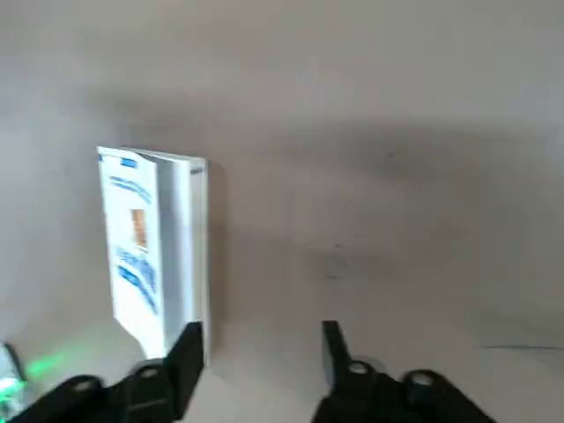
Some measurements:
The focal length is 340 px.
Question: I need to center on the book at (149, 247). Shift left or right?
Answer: left

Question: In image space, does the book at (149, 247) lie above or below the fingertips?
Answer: above

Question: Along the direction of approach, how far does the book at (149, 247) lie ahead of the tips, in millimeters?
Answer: 198 millimeters

